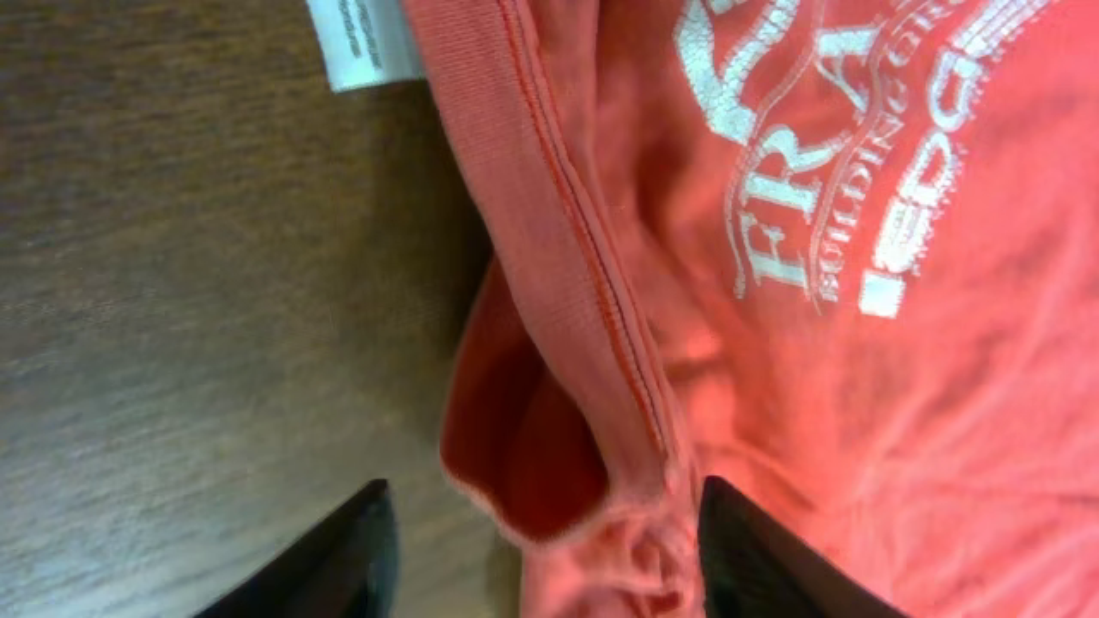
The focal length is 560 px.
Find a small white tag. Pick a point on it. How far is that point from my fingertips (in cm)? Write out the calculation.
Where the fingertips would meet: at (546, 507), depth: about 9.5 cm
Small white tag: at (368, 43), depth: about 9.6 cm
Forward = object depth - fingertip depth = 9.6 - 9.5 = 0.1 cm
Right of the fingertips: about -3.1 cm
Down from the fingertips: about -8.0 cm
Straight-line distance = sqrt(forward^2 + right^2 + down^2) = sqrt(0.1^2 + (-3.1)^2 + (-8.0)^2) = 8.6 cm
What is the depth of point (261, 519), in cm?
11.7
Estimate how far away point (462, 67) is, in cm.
9.4
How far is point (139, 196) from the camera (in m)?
0.093
